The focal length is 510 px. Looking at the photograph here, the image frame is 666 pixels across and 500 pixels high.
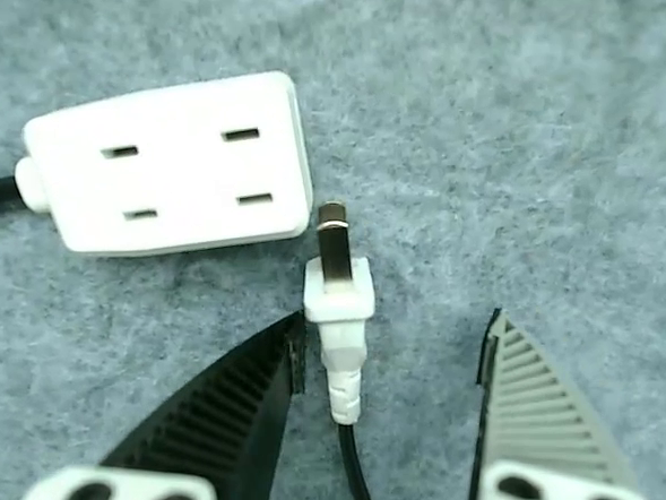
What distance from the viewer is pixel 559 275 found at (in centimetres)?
13.7

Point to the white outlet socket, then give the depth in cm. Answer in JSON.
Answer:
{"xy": [162, 164], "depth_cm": 10.0}

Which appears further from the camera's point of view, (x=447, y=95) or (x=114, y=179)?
(x=447, y=95)

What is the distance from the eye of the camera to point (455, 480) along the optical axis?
0.151 m

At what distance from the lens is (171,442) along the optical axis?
0.087 meters

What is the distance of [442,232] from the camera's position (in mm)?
130

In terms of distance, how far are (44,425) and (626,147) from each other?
6.53 inches

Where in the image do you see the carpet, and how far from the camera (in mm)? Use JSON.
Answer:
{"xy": [556, 121], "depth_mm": 126}

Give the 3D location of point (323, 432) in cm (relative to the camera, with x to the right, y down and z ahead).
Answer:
(-0.3, 5.1, 14.2)

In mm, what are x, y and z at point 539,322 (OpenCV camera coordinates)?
(57, 20, 140)

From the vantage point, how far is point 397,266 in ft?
0.432

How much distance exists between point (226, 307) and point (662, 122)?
119 mm

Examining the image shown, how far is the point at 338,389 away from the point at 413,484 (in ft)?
0.156

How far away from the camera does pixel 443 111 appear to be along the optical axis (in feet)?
0.402

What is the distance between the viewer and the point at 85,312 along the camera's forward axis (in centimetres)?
12.7

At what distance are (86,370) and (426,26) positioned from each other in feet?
0.388

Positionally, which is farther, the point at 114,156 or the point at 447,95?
the point at 447,95

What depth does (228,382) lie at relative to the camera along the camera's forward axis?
103 millimetres
